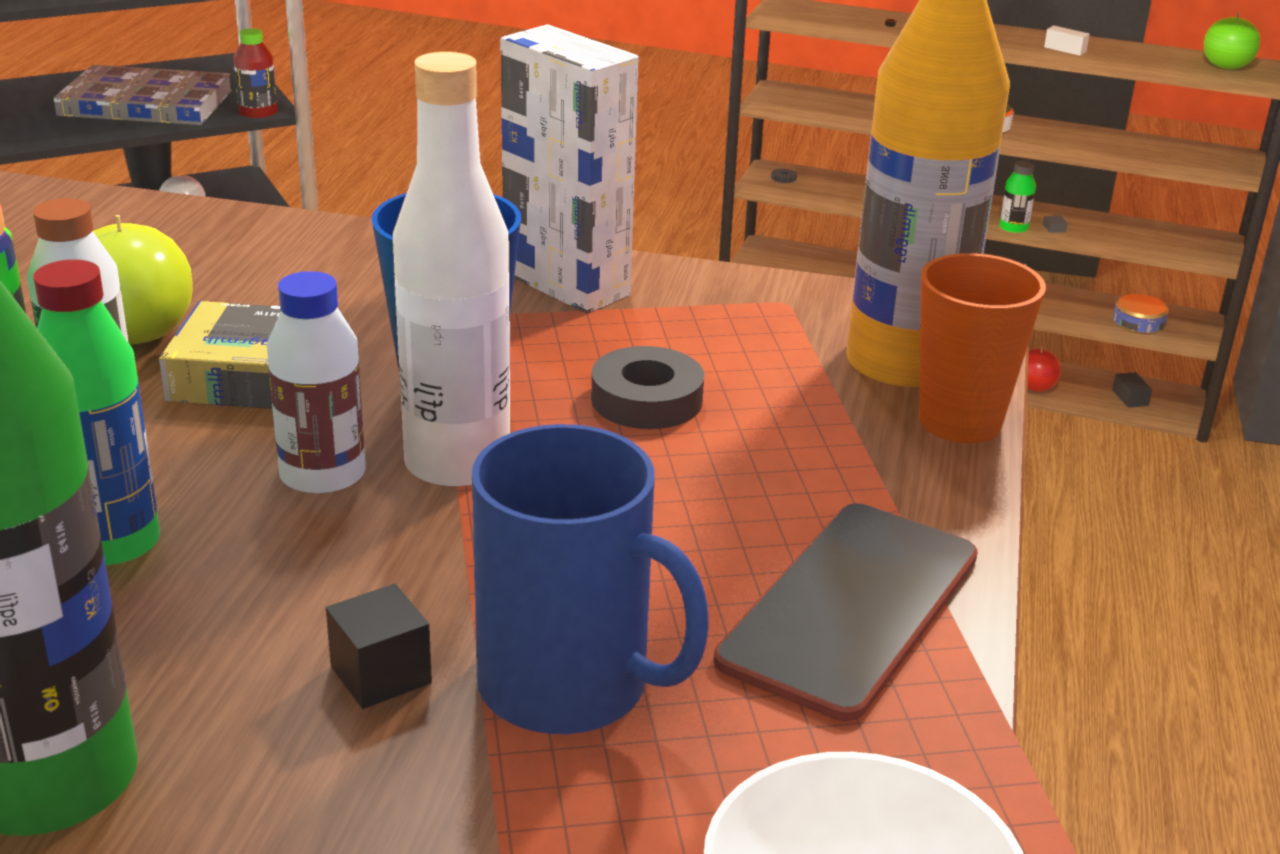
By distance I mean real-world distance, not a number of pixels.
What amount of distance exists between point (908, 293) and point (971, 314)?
0.267ft

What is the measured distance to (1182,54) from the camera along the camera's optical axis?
251.9 cm

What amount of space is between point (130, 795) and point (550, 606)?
0.194 metres

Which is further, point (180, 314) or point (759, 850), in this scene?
point (180, 314)

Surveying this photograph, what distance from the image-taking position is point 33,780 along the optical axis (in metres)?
0.645

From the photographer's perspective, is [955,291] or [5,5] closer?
[955,291]

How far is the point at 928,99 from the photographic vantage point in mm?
907

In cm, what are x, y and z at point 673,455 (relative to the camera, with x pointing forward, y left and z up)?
(92.4, -1.9, -1.6)

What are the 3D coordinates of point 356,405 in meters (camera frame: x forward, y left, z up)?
(0.870, 0.153, 0.012)

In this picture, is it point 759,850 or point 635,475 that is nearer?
point 759,850

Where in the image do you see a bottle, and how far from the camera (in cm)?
(450, 285), 82.6 cm

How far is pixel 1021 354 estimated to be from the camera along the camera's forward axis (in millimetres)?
921

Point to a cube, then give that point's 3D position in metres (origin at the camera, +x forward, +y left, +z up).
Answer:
(379, 645), at (0.719, 0.116, -0.098)

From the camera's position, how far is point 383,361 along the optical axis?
1.007 meters

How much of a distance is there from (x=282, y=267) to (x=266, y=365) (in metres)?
0.195

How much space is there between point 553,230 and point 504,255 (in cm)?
22.7

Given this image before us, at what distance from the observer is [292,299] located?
2.720 ft

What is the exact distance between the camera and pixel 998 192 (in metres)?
3.140

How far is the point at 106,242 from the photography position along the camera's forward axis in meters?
0.977
